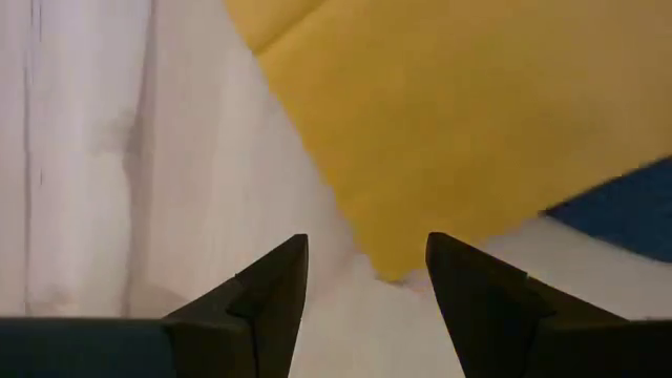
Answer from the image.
The 3D distance between the surface at x=269, y=358 and the surface at x=380, y=240 comes to eight centimetres.
From the surface at x=295, y=74 to the surface at x=524, y=145 it is nine centimetres.
The scene depth at the surface at x=269, y=358 is seven centimetres.
